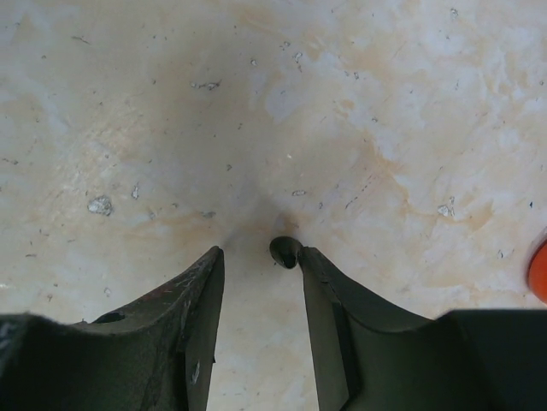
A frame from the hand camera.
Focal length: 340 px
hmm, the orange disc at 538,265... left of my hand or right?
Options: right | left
right

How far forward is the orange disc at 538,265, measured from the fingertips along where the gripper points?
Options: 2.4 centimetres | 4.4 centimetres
2.4 centimetres

